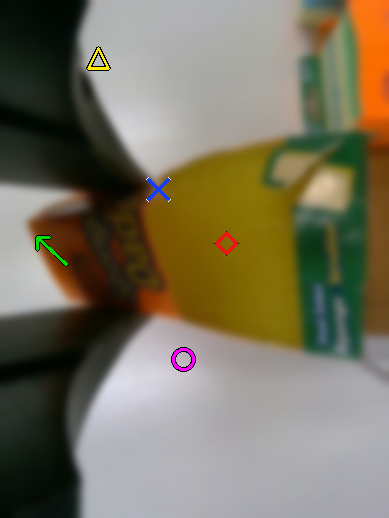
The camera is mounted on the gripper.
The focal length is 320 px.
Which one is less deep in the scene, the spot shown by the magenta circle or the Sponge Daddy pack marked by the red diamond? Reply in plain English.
Should be the Sponge Daddy pack marked by the red diamond.
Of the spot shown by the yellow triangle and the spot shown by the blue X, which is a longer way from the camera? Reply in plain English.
It would be the spot shown by the yellow triangle.
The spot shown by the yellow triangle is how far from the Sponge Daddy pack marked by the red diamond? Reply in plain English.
Straight line: 23.9 cm.
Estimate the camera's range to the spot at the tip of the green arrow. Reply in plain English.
The depth is 12.3 cm.
